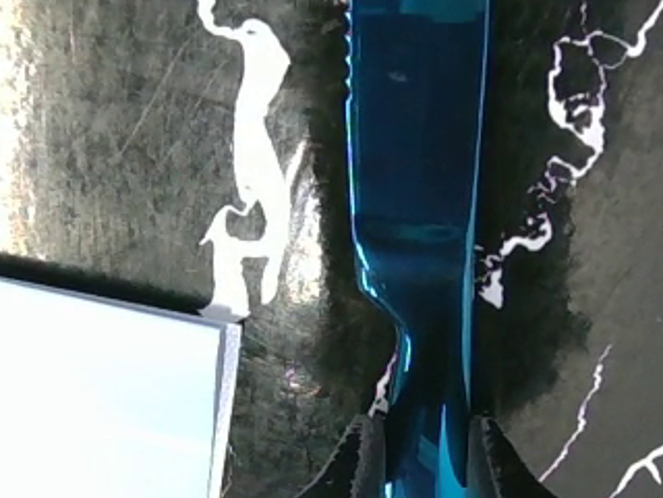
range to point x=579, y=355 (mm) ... 138
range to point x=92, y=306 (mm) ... 145
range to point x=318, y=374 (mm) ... 146
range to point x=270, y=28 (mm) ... 124
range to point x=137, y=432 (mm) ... 156
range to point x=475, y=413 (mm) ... 144
